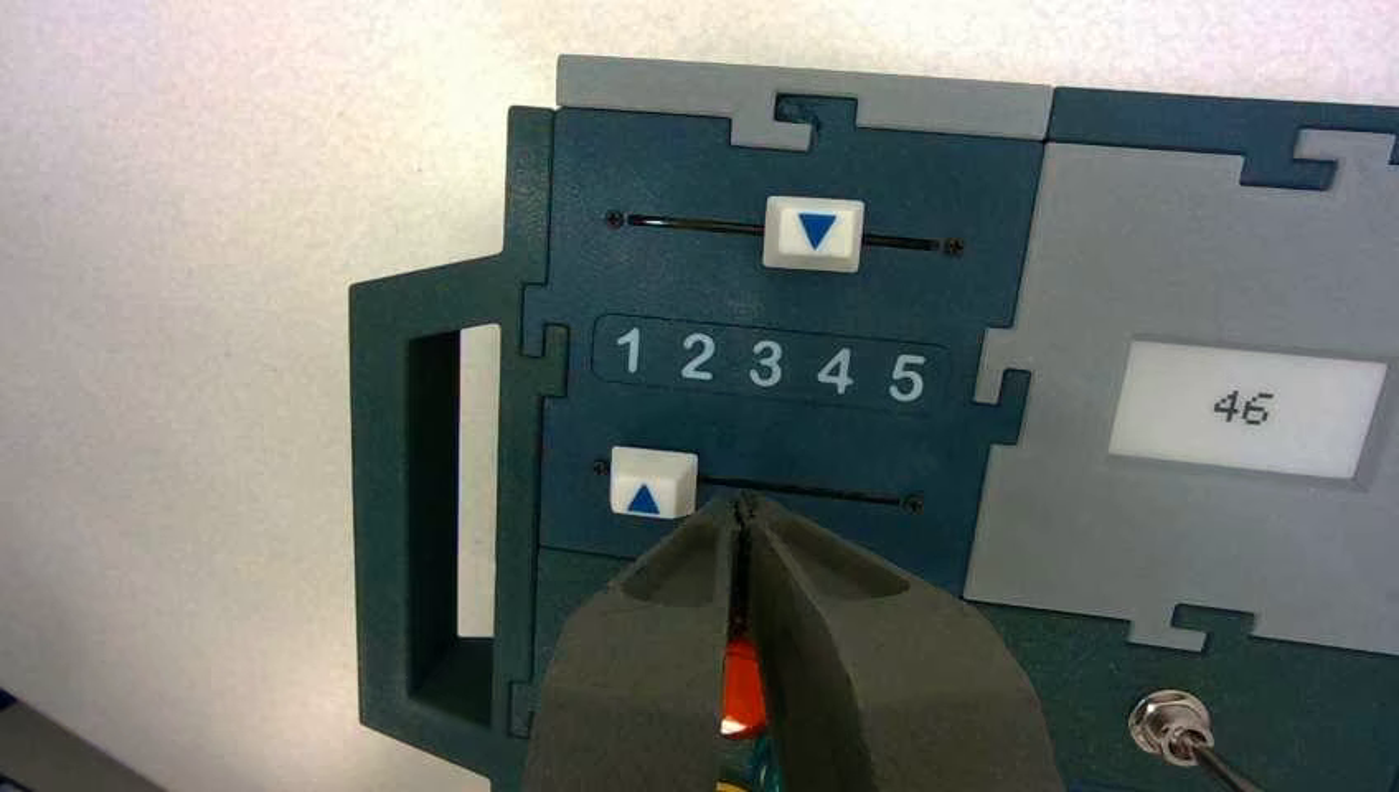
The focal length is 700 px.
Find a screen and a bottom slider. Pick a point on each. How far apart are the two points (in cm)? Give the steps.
Screen: at (1249, 414), depth ≈ 14.4 cm
Bottom slider: at (655, 482), depth ≈ 14.9 cm
Gap across the image ≈ 12.4 cm
Depth gap = 14.9 - 14.4 = 0.5 cm
Distance = √(gap across the image² + depth gap²) = √(12.4² + 0.5²) = 12.4 cm
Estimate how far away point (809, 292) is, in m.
0.148
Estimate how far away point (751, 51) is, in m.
0.220
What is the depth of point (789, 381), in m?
0.152
